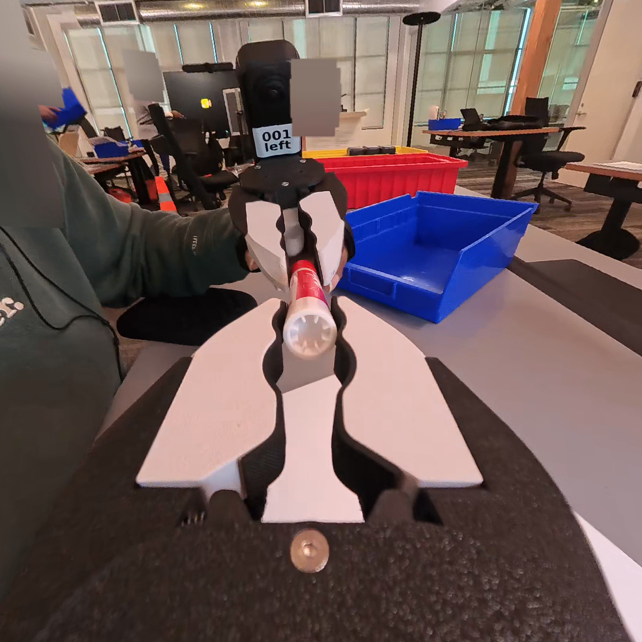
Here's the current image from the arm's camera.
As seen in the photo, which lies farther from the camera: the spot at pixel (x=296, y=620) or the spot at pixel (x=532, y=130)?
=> the spot at pixel (x=532, y=130)
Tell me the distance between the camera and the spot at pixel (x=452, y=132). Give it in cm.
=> approximately 314.1 cm
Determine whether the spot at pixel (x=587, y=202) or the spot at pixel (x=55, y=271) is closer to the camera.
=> the spot at pixel (x=55, y=271)
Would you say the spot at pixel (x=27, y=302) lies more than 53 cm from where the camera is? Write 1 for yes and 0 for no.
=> 0
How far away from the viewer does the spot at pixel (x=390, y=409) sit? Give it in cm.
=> approximately 7.9 cm
